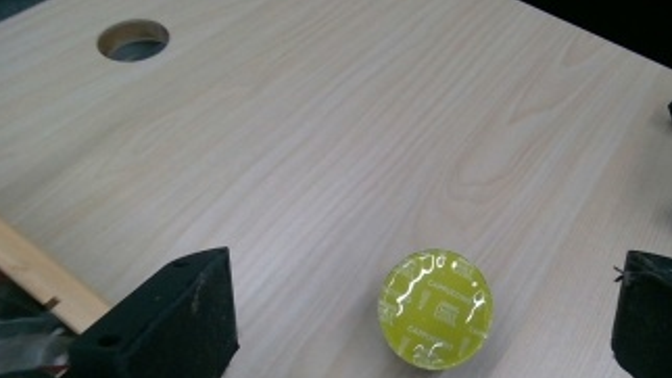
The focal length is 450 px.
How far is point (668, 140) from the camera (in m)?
0.326
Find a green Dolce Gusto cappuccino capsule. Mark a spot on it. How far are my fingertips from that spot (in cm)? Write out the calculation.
Where the fingertips would meet: pixel (422, 278), depth ≈ 11.4 cm
Green Dolce Gusto cappuccino capsule: pixel (435, 299), depth ≈ 20.7 cm
Ahead = object depth - fingertip depth = 20.7 - 11.4 = 9.3 cm
Right of the fingertips ≈ 1.4 cm
Down from the fingertips ≈ 1.6 cm
Distance = √(ahead² + right² + down²) = √(9.3² + 1.4² + 1.6²) = 9.5 cm
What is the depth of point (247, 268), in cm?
24.3
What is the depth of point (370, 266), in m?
0.250
